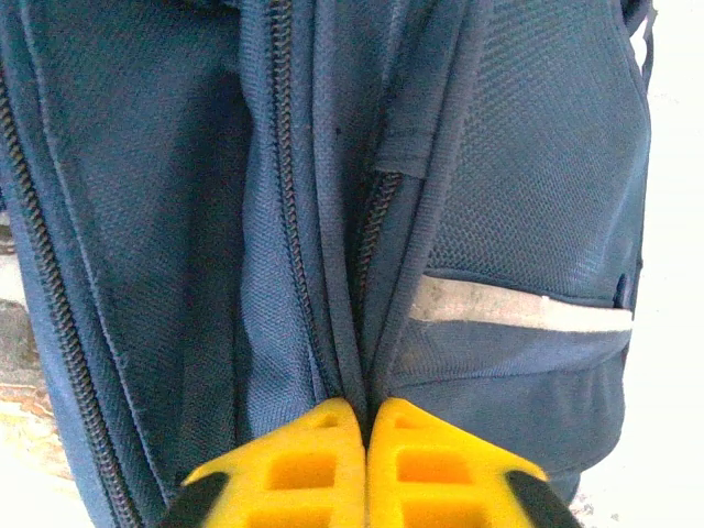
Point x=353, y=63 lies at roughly 3.3 inches from the camera.
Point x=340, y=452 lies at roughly 2.7 inches from the camera.
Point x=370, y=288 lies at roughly 3.7 inches from the camera.
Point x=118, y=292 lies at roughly 3.5 inches from the camera.
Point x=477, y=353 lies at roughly 5.0 inches from the camera.
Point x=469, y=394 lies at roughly 5.0 inches from the camera.
